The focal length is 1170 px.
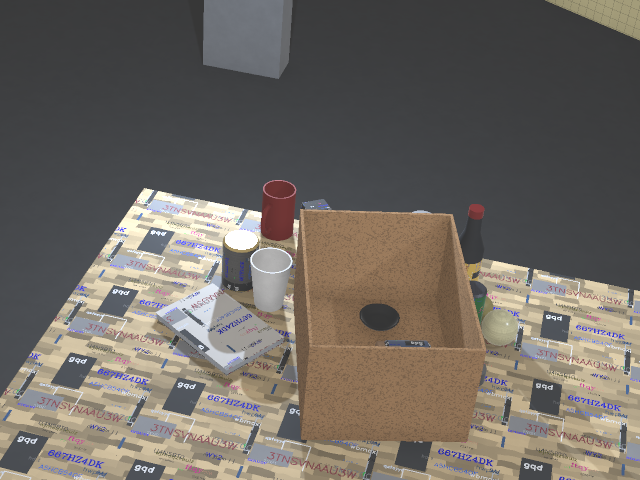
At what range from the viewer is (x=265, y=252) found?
2353mm

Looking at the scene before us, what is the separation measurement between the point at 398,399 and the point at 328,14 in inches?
132.23

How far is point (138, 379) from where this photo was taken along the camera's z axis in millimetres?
2177

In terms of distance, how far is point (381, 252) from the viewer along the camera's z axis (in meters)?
2.342

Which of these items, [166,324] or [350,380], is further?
[166,324]

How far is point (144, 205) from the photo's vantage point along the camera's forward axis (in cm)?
262.6

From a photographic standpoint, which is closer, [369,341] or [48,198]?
[369,341]

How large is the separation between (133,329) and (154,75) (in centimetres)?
246.1

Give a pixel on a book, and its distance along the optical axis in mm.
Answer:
(219, 328), 2287 mm

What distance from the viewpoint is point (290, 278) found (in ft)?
8.050

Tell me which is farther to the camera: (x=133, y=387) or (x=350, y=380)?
(x=133, y=387)

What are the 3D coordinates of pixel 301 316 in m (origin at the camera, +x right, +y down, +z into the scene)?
(-0.034, 0.141, 2.158)

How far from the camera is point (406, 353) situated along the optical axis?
197.5 cm

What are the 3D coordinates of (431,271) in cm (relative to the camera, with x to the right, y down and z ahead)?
(22.6, 6.4, 237.7)

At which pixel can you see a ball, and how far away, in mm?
(499,327), 2285 mm

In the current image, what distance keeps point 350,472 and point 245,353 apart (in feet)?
1.109

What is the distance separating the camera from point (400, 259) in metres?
2.355

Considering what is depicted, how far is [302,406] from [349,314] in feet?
1.128

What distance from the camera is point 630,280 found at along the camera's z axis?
3750 mm
